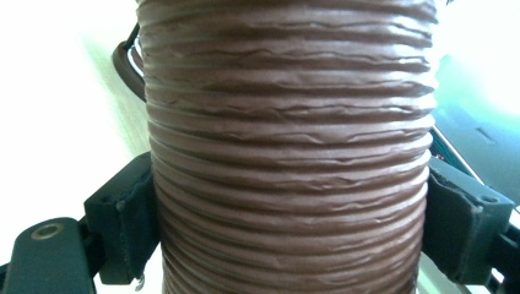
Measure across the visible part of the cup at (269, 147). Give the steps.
Actual size: about 6.5 cm
Opposite edges: (152, 147), (427, 147)
Size in pixels = 427 - 152 = 275 px
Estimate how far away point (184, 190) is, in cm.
5.9
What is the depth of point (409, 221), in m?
0.062
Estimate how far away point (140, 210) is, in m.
0.068
